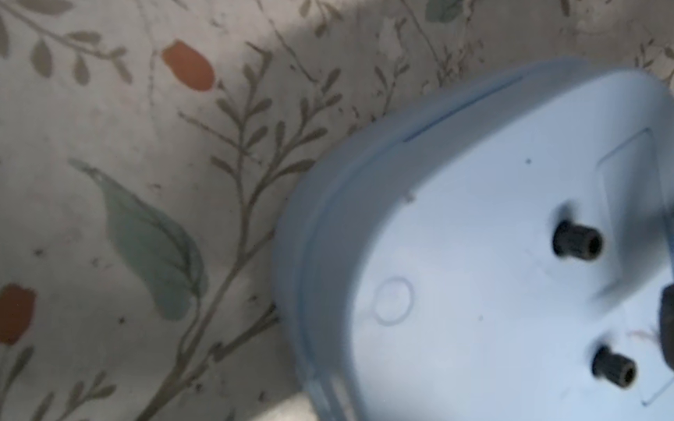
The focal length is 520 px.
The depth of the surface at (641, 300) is 10.1 cm.
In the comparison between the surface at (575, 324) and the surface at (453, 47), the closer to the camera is the surface at (575, 324).
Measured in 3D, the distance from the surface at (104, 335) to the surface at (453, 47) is 9.0 cm.
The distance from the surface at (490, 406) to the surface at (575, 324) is 2.3 cm.
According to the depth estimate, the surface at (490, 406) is 8.9 cm from the camera.
